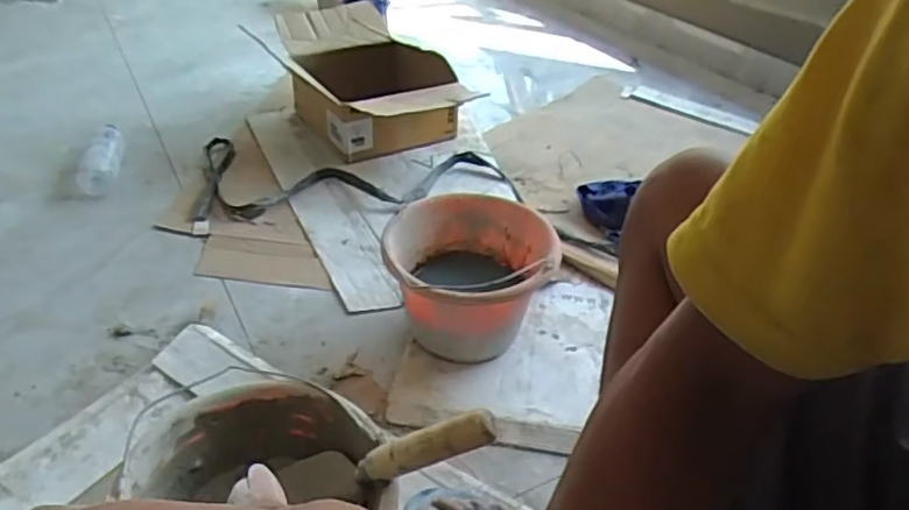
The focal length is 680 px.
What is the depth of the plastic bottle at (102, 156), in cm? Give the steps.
Opposite edges: (116, 126), (86, 195)
Real size ≈ 14.8 cm
Size in pixels = √((116 - 86)² + (195 - 126)²) = 75 px
Distance from the camera = focal length · real size / size in pixels = 680 · 14.8 / 75 = 134.2 cm
